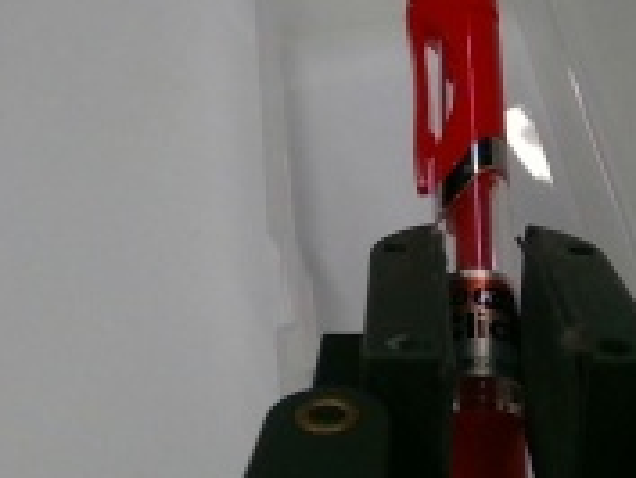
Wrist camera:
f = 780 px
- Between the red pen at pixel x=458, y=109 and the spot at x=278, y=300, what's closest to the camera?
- The red pen at pixel x=458, y=109.
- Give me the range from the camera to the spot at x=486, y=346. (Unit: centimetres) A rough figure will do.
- 9 centimetres.
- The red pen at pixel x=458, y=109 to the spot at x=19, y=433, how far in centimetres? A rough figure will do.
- 11 centimetres.
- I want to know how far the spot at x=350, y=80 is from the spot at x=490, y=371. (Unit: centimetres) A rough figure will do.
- 13 centimetres.
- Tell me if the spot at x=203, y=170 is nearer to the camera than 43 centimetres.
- Yes.
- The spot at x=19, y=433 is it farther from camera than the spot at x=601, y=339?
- Yes.
